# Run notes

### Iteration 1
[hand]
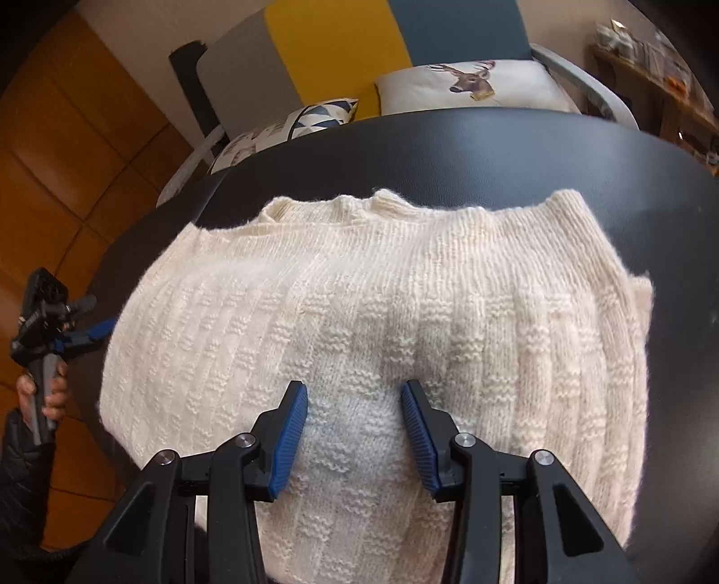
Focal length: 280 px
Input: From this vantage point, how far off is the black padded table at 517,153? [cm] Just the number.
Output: 20.0
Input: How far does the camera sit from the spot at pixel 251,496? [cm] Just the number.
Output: 6.1
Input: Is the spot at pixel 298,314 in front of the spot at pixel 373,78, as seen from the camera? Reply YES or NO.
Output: YES

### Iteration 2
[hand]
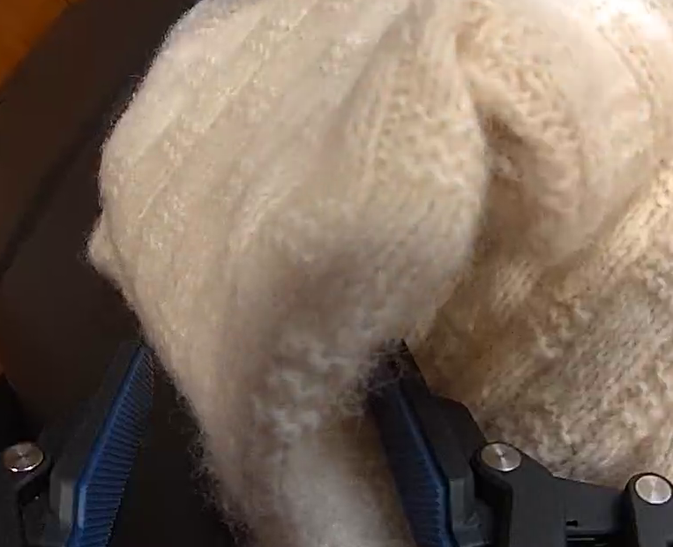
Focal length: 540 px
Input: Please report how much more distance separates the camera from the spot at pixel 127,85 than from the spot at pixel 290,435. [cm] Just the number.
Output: 33.1

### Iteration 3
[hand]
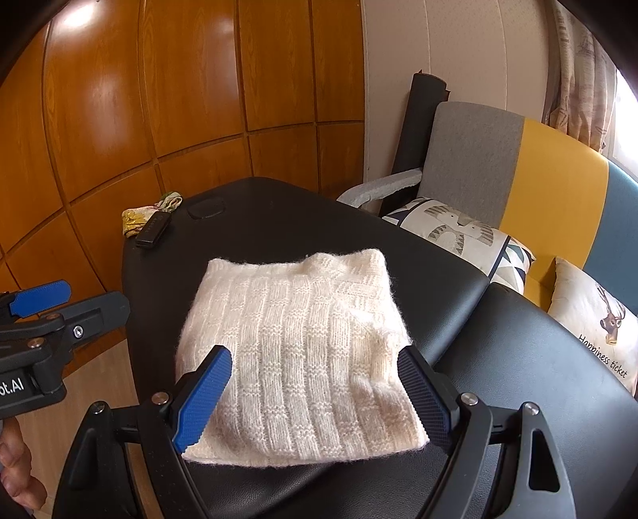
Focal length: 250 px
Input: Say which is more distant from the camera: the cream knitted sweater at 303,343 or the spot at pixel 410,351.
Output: cream knitted sweater at 303,343

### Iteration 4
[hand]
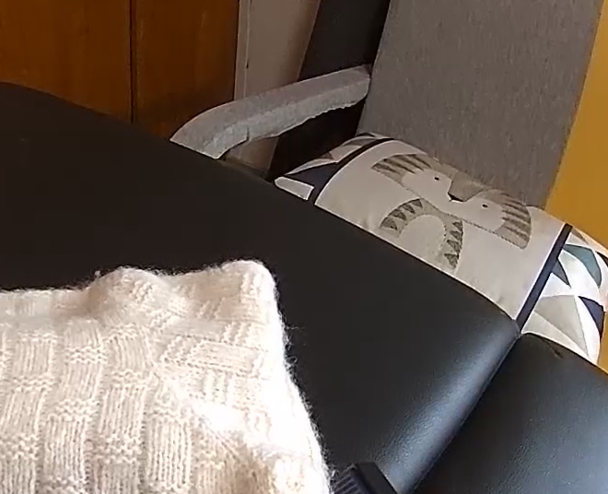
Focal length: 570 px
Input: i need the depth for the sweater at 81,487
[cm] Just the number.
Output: 18.4
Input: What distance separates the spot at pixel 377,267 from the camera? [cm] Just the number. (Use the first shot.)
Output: 15.0
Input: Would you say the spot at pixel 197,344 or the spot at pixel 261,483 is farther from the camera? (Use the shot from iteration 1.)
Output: spot at pixel 197,344
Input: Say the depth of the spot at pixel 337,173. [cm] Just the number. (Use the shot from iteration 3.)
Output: 134.6
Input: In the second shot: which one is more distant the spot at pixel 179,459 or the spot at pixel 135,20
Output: spot at pixel 135,20
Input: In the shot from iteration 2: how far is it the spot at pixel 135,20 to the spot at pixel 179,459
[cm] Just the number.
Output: 56.1
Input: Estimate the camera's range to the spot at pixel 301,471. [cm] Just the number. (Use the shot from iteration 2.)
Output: 10.4
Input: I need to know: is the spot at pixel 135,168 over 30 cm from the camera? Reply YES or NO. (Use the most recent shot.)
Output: YES
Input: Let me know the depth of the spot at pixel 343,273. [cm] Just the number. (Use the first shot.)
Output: 15.5
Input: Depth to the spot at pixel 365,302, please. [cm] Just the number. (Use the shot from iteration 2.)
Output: 9.4
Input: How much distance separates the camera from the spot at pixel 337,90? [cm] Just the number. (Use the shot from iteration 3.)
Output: 102.9
